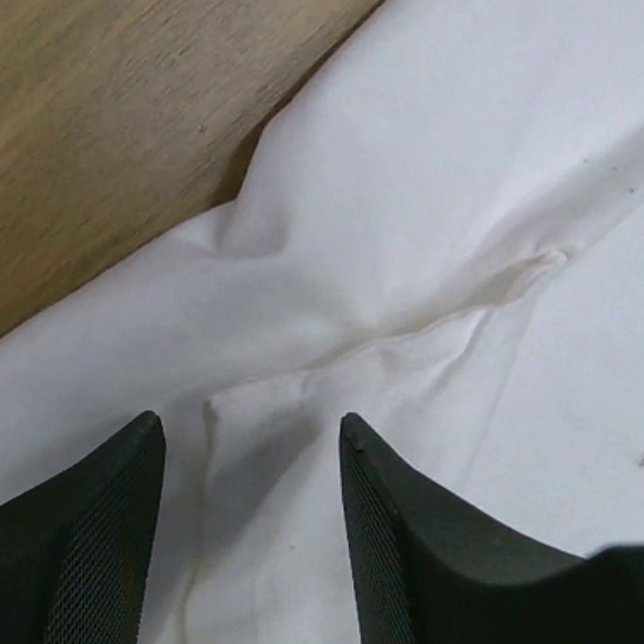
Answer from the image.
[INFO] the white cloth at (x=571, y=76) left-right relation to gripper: right
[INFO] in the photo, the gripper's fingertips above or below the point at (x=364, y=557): above
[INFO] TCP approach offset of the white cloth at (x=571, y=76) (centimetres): 9.7
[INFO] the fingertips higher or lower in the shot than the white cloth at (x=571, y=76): lower
